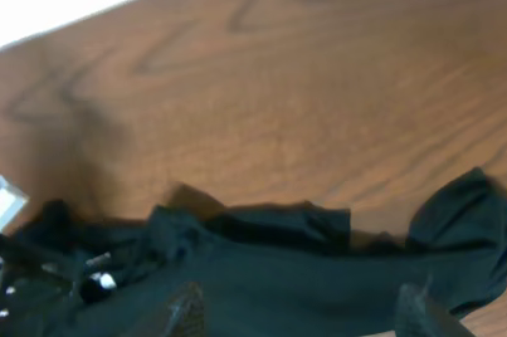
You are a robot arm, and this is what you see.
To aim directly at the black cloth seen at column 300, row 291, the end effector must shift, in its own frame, down.
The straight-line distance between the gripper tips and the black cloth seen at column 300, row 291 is 13.1 inches.
